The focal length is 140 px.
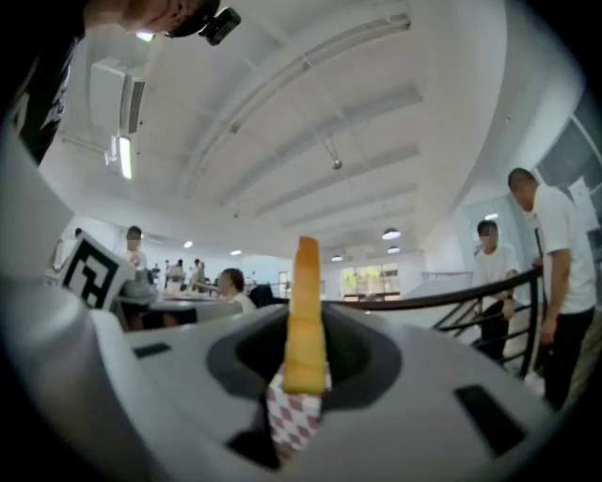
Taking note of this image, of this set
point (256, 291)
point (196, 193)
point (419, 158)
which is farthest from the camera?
point (196, 193)

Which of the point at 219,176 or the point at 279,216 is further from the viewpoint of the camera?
the point at 279,216

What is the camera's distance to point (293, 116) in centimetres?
191.5

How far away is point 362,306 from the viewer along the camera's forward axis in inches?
34.74

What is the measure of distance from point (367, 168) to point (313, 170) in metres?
1.276

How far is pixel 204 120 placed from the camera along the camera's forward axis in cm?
155.4

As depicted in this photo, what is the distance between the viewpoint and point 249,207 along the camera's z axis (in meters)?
4.532

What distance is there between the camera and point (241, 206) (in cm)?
443.1

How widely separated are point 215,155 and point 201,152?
283 mm

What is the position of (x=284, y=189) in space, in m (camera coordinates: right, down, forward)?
(-0.542, -1.348, 3.857)

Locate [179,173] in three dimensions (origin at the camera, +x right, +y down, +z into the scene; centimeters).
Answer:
(-288.8, -148.1, 249.5)

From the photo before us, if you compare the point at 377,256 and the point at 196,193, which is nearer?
the point at 196,193

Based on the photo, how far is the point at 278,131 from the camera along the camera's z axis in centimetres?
217.5

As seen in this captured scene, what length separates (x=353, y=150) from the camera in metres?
2.607

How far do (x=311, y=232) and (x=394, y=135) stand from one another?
467.3cm

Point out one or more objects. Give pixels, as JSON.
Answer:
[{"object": "bread", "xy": [306, 311]}]

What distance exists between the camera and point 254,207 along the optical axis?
458.8cm

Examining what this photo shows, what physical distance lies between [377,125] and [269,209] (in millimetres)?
3766
